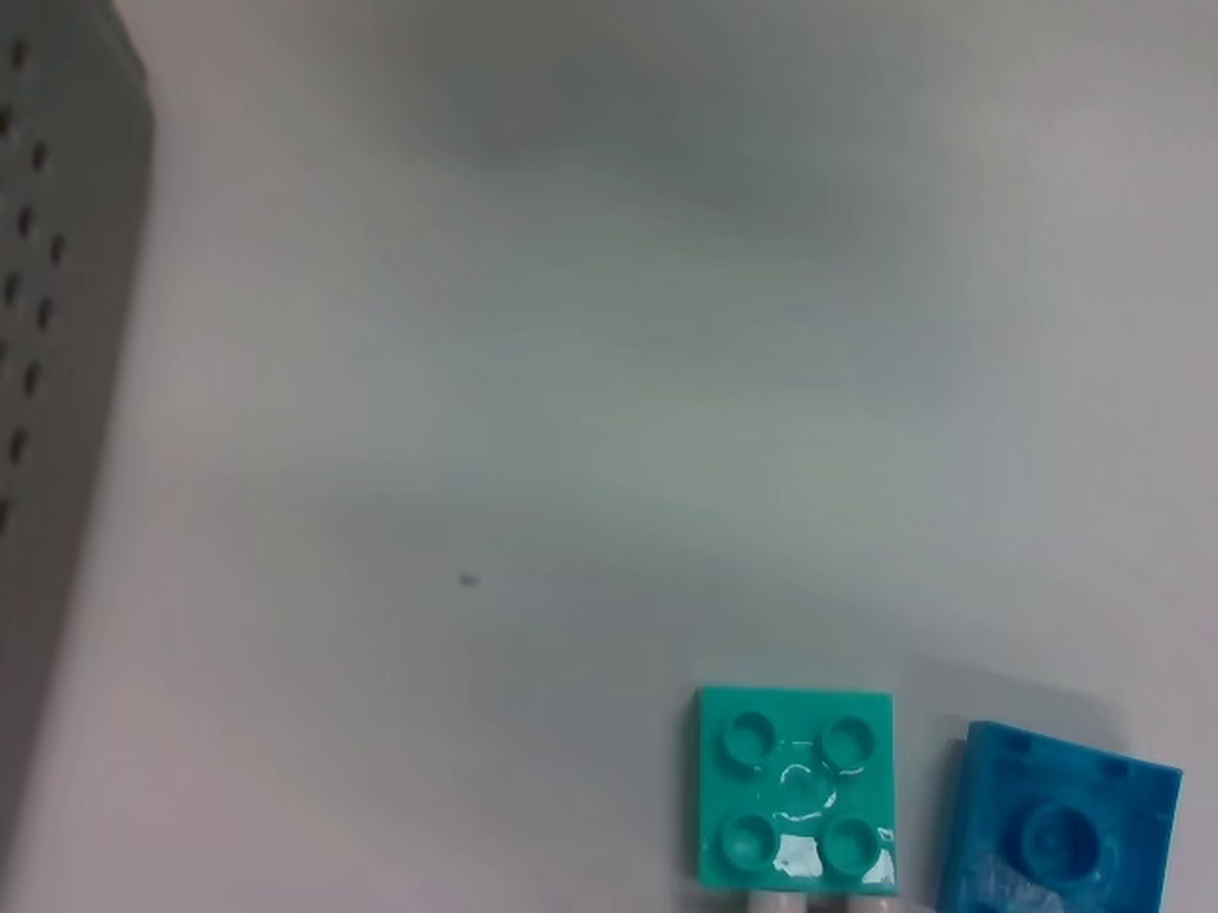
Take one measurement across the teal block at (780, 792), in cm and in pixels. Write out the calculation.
True size ≈ 3.1 cm
Edge pixels: (693, 792), (893, 792)
Apparent size = 893 - 693 = 200 px
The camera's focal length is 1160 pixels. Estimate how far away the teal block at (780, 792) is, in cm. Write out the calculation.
Distance = focal length × true size / apparent size = 1160 × 3.1 / 200 = 18.0 cm
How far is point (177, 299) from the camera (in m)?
0.216
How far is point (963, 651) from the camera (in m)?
0.199
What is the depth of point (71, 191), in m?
0.178
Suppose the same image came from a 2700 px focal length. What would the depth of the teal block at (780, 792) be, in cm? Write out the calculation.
Distance = focal length × true size / apparent size = 2700 × 3.1 / 200 = 41.9 cm
